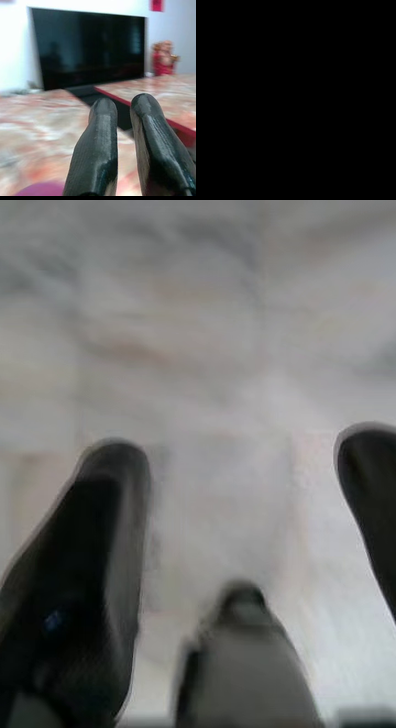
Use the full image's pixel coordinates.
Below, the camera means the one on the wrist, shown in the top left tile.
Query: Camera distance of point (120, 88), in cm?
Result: 94.4cm
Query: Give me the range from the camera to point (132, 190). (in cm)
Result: 26.6cm
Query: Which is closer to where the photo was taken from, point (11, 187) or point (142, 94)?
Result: point (142, 94)
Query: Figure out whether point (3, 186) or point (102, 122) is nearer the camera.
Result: point (102, 122)
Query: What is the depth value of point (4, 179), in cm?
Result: 32.1cm
